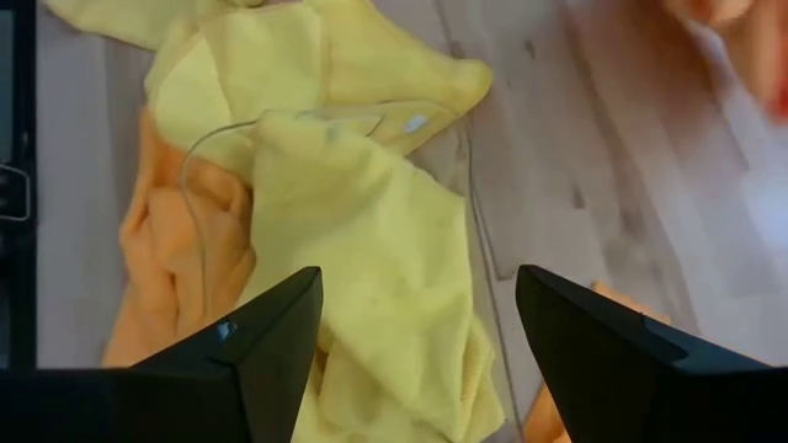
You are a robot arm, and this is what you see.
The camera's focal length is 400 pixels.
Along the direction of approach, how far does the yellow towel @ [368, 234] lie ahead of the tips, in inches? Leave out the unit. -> 4.1
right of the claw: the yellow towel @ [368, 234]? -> no
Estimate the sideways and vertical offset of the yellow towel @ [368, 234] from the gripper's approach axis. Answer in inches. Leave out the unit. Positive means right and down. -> -0.9, 1.1
